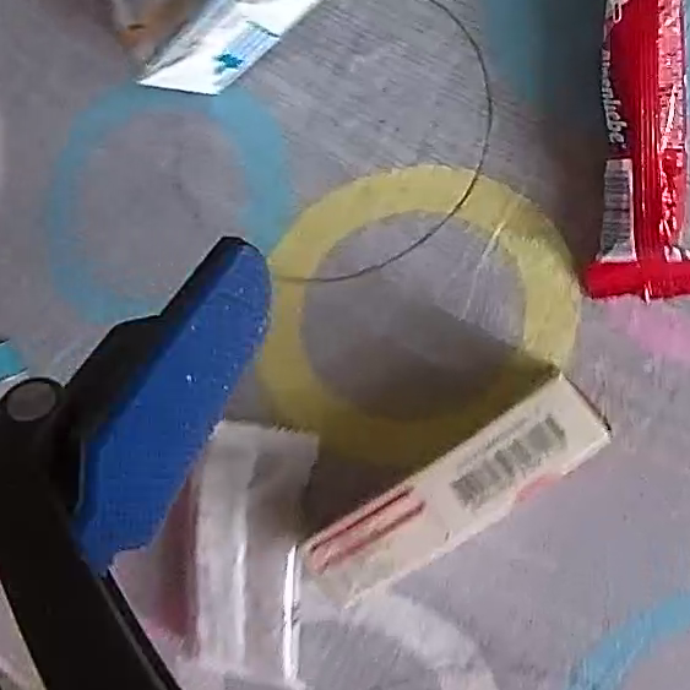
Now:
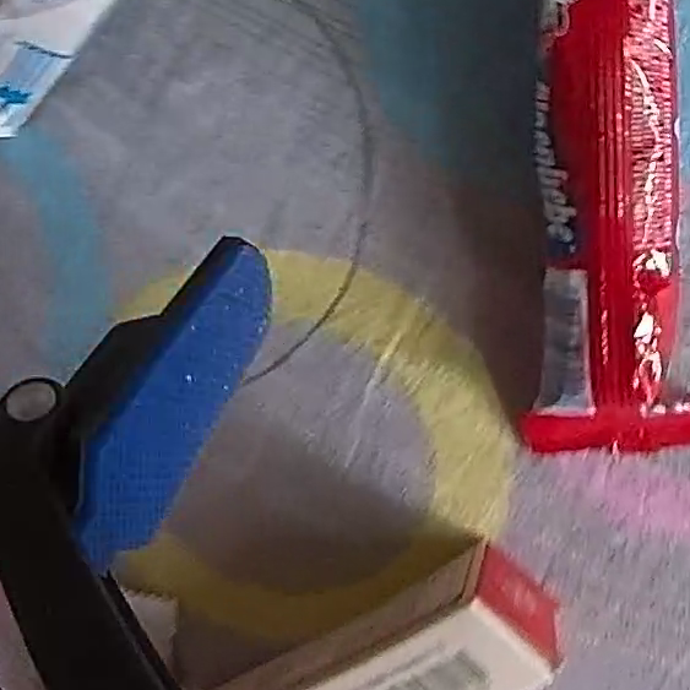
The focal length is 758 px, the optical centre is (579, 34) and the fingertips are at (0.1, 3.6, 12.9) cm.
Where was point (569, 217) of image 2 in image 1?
[621, 129]
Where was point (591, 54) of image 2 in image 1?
[634, 43]
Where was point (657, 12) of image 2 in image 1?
[673, 12]
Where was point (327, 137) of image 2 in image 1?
[463, 92]
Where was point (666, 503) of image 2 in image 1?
[680, 338]
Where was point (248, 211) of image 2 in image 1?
[406, 139]
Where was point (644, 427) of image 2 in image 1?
[666, 275]
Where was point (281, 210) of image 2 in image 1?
[429, 138]
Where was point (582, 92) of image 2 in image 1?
[630, 58]
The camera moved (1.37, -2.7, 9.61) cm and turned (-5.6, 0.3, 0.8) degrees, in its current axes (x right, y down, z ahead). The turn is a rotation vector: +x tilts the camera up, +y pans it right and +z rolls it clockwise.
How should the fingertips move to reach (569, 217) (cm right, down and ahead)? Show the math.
Match in image 1: (621, 129)
Lens distortion: small
Corrected for the turn = (621, 129) rotated by (5.6, -0.3, -0.8) degrees = (618, 54)
Parallax in y = 54 - 217 = -163 px
Pixels from centre = 54 - 34 = 20 px
Depth = (focal length × move down - pixels from centre × move ahead) / parallax = (758 × (-2.7) - 20 × 9.61) / (-163) = (-2046.6 - 192.2) / (-163) = -2238.8 / (-163) = 13.7 cm
Right of the camera = (x - centre x) × depth / focal length = (569 - 579) × 13.7 / 758 = -0.2 cm
Down from the camera = (y - centre y) × depth / focal length = (217 - 34) × 13.7 / 758 = 3.3 cm
From the fingertips = (right, down, depth) - fingertips = (-0.2, 3.3, 13.7) - (0.1, 3.6, 12.9) = (-0.3, -0.3, 0.8) cm
If I closed now, would that point be between the fingertips? maybe
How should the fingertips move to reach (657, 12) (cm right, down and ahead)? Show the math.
Match in image 1: (673, 12)
Lens distortion: small
Corrected for the turn = (673, 12) rotated by (5.6, -0.3, -0.8) degrees = (669, -64)
Parallax in y = -64 - 12 = -76 px
Pixels from centre = -64 - 34 = -98 px
Depth = (focal length × move down - pixels from centre × move ahead) / parallax = (758 × (-2.7) - (-98) × 9.61) / (-76) = (-2046.6 - (-941.78)) / (-76) = -1104.82 / (-76) = 14.5 cm
Right of the camera = (x - centre x) × depth / focal length = (657 - 579) × 14.5 / 758 = 1.5 cm
Down from the camera = (y - centre y) × depth / focal length = (12 - 34) × 14.5 / 758 = -0.4 cm
From the fingertips = (right, down, depth) - fingertips = (1.5, -0.4, 14.5) - (0.1, 3.6, 12.9) = (1.4, -4.0, 1.6) cm
If I closed now, would that point be between the fingertips? no
